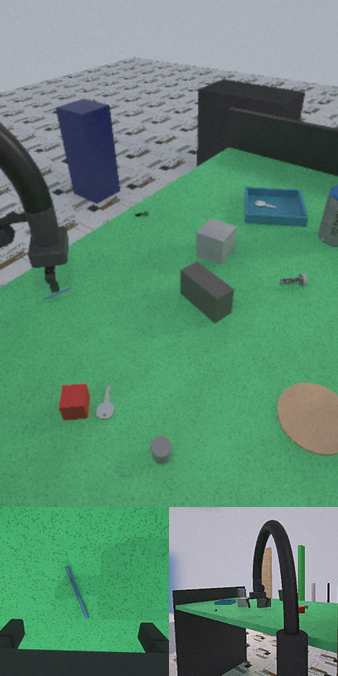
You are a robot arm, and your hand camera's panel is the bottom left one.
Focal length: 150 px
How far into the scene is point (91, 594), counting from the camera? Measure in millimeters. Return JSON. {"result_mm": 139}
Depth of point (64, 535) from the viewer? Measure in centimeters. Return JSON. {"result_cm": 12.0}
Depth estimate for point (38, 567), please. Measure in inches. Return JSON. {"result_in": 5.0}
